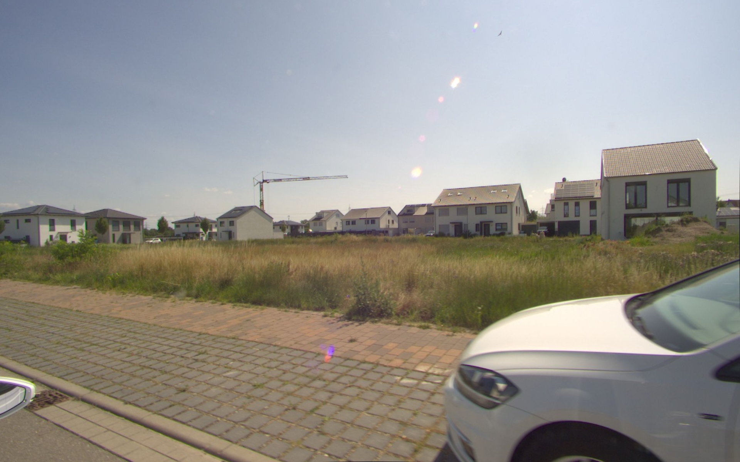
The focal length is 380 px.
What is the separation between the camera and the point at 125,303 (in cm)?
812

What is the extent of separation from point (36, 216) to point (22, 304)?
274 feet

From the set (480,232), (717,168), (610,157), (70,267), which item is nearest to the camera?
(70,267)

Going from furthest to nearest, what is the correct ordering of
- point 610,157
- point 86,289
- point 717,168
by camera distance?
1. point 610,157
2. point 717,168
3. point 86,289

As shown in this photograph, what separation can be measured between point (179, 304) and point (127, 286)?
11.1 feet

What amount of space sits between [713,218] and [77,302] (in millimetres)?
42746

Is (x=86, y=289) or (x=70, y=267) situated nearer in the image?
(x=86, y=289)

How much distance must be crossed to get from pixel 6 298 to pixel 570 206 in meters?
64.4

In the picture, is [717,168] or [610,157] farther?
[610,157]

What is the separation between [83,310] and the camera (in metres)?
7.53

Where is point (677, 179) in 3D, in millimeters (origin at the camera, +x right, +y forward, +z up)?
(26935, 33207, 4945)

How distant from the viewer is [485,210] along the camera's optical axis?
231 ft

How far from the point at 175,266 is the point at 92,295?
75.6 inches

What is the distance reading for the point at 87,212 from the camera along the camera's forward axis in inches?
3112

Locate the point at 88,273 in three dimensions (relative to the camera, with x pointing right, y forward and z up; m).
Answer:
(-8.80, 11.79, -1.05)

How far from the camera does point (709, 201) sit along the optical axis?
32.1 m

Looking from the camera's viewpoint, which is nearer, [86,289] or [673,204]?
[86,289]

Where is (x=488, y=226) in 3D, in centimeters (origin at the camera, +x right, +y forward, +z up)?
(2043, 6561, 192)

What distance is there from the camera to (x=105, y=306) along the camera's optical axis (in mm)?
7847

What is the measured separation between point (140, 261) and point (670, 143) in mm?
46674

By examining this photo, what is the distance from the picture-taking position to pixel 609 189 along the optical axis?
35559 millimetres

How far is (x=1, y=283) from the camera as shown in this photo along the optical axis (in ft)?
38.6

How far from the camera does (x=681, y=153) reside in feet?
119
